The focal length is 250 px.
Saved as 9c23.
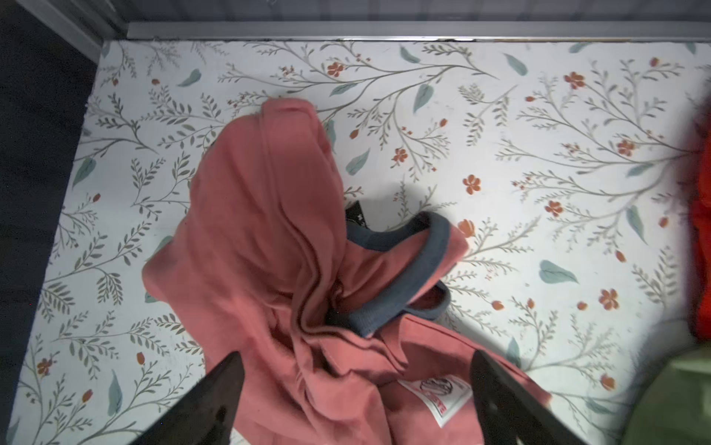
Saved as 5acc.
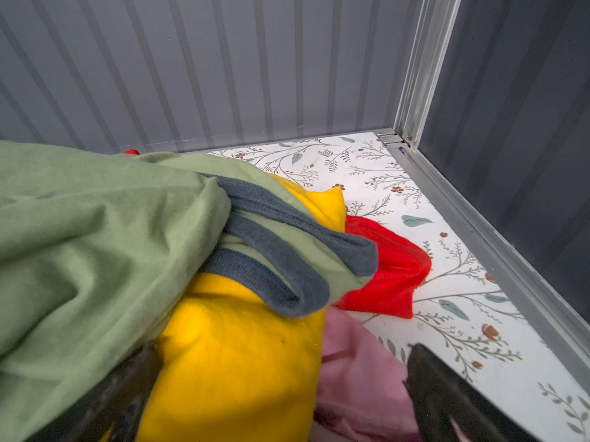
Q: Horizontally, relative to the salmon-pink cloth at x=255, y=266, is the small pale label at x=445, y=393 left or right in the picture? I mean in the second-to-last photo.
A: right
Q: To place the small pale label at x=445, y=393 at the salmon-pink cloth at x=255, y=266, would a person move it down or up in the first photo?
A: up
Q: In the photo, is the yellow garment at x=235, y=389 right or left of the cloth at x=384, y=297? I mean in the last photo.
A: left
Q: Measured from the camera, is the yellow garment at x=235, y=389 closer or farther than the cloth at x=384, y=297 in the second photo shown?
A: closer
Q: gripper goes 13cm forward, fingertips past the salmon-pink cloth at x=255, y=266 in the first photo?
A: yes
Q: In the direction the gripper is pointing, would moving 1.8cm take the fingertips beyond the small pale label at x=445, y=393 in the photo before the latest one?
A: no
